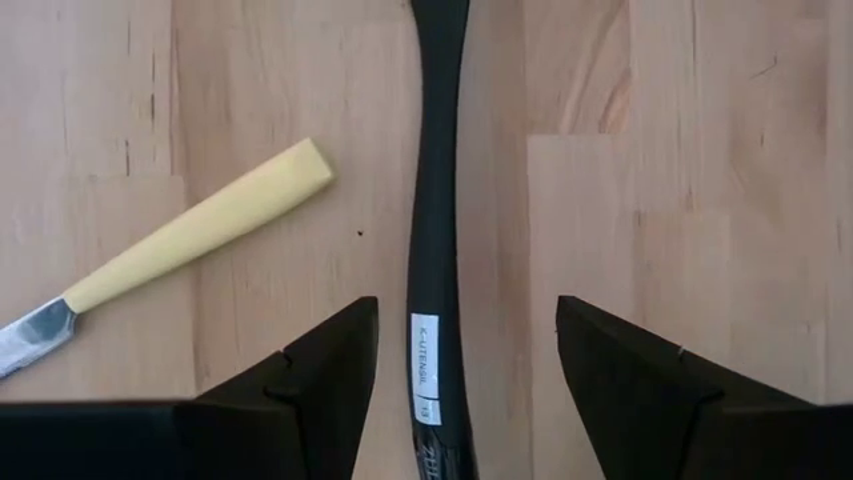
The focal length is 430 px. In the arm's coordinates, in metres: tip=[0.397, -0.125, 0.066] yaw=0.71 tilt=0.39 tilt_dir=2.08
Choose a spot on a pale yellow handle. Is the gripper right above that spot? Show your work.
Pale yellow handle: at (291, 178)
Going straight down, the gripper lands at: (447, 301)
Gap right in the image ≈ -0.058 m
Gap up in the image ≈ 0.046 m
Image right, in the arm's axes = (cos(yaw), sin(yaw)) = (cos(0.71), sin(0.71)) = (0.758, 0.652)
Image up, in the arm's axes = (-sin(yaw), cos(yaw)) = (-0.652, 0.758)
Move = gap right × image right + gap up × image up = -0.058 × (0.758, 0.652) + 0.046 × (-0.652, 0.758) = (-0.074, -0.003) m
Goal = tip + move = (0.397, -0.125) + (-0.074, -0.003) = (0.323, -0.128) m
Distance to move = √((-0.074)² + (-0.003)²) = 0.074 m
Lined up (within 0.02 m)? 0.074 ≥ 0.02, so no
